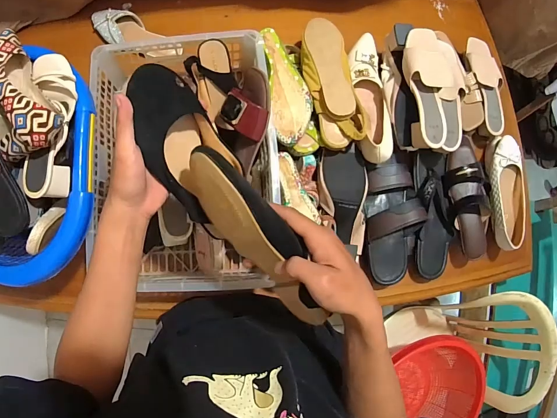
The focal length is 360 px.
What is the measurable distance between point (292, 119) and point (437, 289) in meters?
0.493

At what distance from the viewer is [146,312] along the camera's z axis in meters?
0.656

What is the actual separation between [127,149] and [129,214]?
7.2 cm

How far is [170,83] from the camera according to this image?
34.1 cm

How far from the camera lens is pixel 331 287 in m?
0.335

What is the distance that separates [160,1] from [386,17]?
22.07 inches

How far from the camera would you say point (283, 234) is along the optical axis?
0.366 m

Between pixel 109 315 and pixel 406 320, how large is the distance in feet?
3.112

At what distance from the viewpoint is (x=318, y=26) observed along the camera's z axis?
0.647m

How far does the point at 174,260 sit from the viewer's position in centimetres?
67.2

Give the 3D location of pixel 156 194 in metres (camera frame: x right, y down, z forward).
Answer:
(-0.138, -0.016, 0.394)

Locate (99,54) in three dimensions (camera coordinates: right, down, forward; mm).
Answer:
(-316, -281, 548)

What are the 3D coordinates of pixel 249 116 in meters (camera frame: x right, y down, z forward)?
(-0.045, -0.147, 0.564)

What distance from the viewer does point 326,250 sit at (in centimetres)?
35.7

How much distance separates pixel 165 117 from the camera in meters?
0.351

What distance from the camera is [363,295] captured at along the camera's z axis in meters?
0.354
